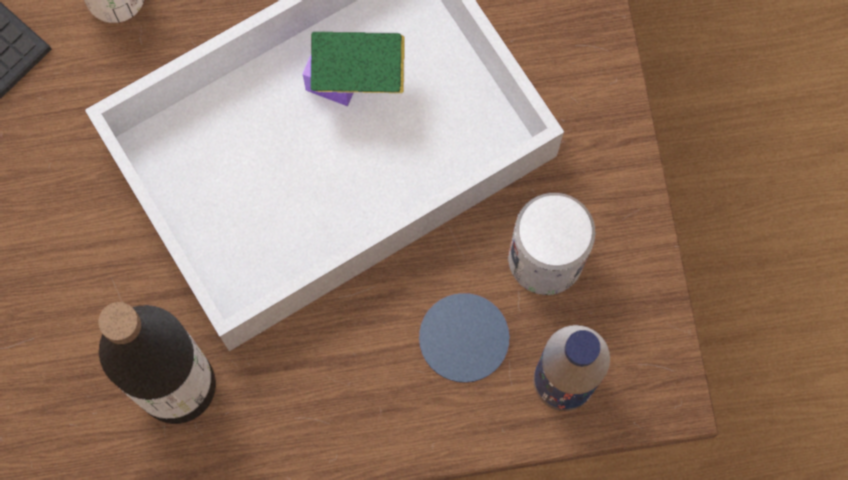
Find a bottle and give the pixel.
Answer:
(155,362)

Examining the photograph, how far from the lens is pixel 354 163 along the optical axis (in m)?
1.518

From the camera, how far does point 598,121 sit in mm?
1535

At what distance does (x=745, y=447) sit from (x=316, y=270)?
3.432 feet

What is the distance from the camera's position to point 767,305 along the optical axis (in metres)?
2.298

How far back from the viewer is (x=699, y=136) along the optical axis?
2.367 meters

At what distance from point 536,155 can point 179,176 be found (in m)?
0.357

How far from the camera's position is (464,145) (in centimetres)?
152.4

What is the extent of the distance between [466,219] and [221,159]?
9.97 inches

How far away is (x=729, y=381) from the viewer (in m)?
2.267

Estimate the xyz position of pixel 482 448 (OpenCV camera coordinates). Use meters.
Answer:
(0.056, 0.200, 1.448)

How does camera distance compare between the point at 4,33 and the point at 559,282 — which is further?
the point at 4,33

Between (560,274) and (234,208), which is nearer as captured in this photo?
(560,274)

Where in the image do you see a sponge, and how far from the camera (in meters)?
(357, 62), 1.451 meters

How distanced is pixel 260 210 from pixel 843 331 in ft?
3.708

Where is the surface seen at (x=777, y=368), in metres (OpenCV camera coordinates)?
(0.531, 0.193, 2.273)

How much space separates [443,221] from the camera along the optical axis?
1.498 metres

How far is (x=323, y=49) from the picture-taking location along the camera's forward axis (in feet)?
4.769
